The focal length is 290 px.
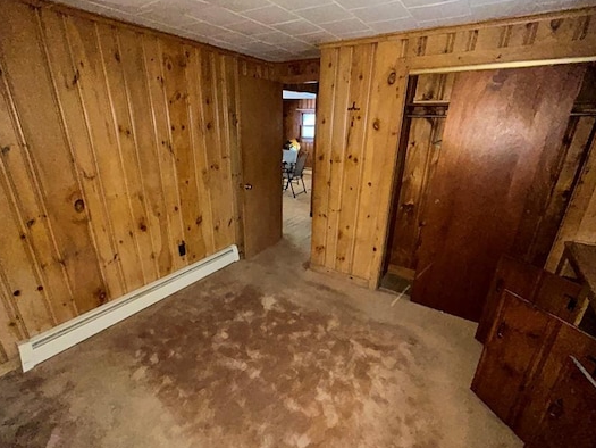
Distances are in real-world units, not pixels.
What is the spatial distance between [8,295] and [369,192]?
283cm

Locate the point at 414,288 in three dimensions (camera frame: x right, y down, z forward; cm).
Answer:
(109, 61, 275)

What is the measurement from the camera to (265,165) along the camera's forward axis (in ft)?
11.7

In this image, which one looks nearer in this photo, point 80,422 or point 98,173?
point 80,422

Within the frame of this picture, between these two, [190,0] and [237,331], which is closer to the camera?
[190,0]

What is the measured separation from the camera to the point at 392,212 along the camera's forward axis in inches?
116

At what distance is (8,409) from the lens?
1.57 meters

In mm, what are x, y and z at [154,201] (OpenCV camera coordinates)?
(-1269, -190, 2516)

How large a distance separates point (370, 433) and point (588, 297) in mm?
1299

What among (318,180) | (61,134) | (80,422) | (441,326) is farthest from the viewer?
(318,180)

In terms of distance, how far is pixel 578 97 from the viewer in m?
2.17

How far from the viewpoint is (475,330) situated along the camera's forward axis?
7.97 feet

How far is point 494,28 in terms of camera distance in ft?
6.75

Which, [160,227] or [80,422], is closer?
[80,422]

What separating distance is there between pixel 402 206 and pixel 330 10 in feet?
6.37

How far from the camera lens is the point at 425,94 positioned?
2.77m

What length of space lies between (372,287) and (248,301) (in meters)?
1.28

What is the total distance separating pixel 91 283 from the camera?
217 cm

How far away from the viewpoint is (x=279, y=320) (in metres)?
2.44

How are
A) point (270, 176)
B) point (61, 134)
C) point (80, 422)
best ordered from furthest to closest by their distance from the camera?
point (270, 176) > point (61, 134) > point (80, 422)

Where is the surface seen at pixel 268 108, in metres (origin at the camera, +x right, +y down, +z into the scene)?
(-0.35, -1.33, 3.41)

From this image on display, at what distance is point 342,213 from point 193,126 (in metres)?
1.67

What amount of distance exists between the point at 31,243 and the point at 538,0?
3.38 metres
